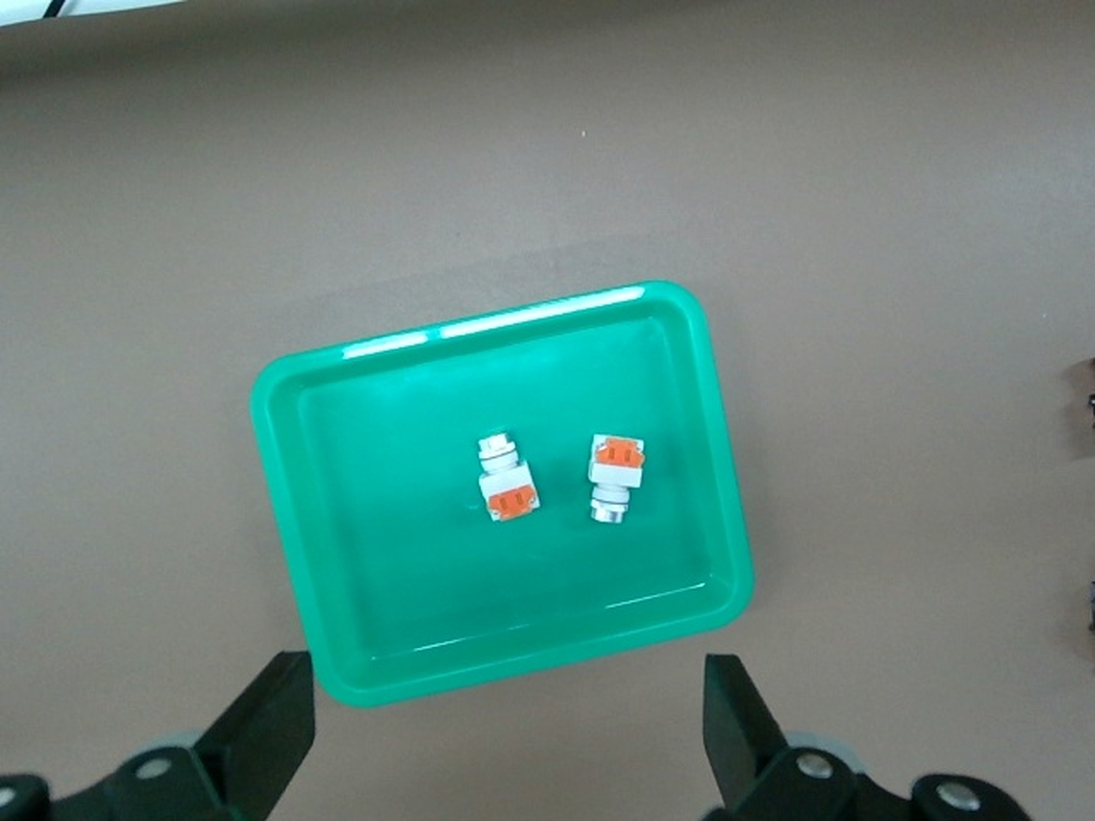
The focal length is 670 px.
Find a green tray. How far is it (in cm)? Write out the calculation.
Position in the image: (378, 513)
Opposite edges: (283, 541), (729, 445)
Size in the image = √((729 − 283)² + (541 − 445)²) = 456 px
Physical size ≈ 32.9 cm
Depth = focal length × physical size / size in the image = 670 × 32.9 / 456 = 48.3 cm
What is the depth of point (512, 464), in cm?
48.2
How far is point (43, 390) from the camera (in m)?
0.482
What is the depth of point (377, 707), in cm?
51.2
